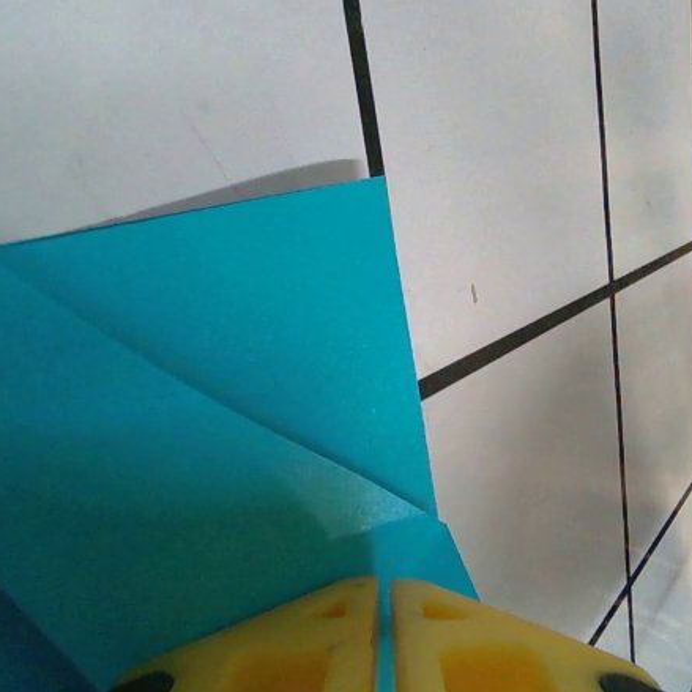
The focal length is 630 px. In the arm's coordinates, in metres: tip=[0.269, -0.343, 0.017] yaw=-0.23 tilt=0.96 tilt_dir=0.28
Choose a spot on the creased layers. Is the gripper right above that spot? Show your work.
Creased layers: pixel (156, 427)
Spot straight below the gripper: (338, 594)
Gap right in the picture ≈ -0.035 m
Gap up in the picture ≈ 0.031 m
Picture right, in the arm's axes = (cos(yaw), sin(yaw)) = (cos(-0.23), sin(-0.23)) = (0.974, -0.228)
Picture up, in the arm's axes = (-sin(yaw), cos(yaw)) = (0.228, 0.974)
Move = gap right · picture right + gap up · picture up = -0.035 · (0.974, -0.228) + 0.031 · (0.228, 0.974) = (-0.027, 0.038) m
Goal = tip + move = (0.269, -0.343) + (-0.027, 0.038) = (0.242, -0.305) m
Length of the move = √((-0.027)² + 0.038²) = 0.047 m
Lined up (within 0.02 m)? 0.047 ≥ 0.02, so no
